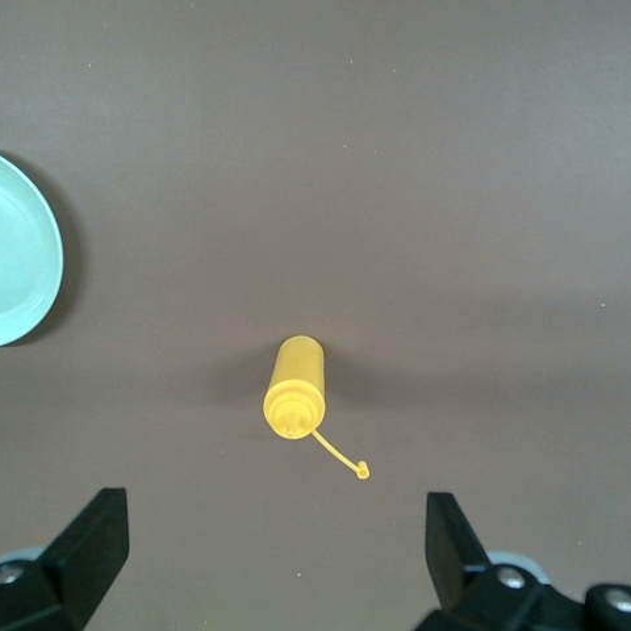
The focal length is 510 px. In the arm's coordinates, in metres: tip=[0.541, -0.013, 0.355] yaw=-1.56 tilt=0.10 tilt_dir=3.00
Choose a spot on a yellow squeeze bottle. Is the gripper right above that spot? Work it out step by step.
Yellow squeeze bottle: at (295, 400)
Going straight down, the gripper lands at: (305, 301)
Error right in the image ≈ -0.006 m
Error up in the image ≈ -0.047 m
Image right, in the arm's axes = (cos(yaw), sin(yaw)) = (cos(-1.56), sin(-1.56)) = (0.011, -1.000)
Image up, in the arm's axes = (-sin(yaw), cos(yaw)) = (1.000, 0.011)
Move = error right × image right + error up × image up = -0.006 × (0.011, -1.000) + (-0.047) × (1.000, 0.011) = (-0.047, 0.005) m
Goal = tip + move = (0.541, -0.013) + (-0.047, 0.005) = (0.494, -0.008) m
Distance to move = √((-0.047)² + 0.005²) = 0.047 m
Lined up (within 0.02 m)? 0.047 ≥ 0.02, so no
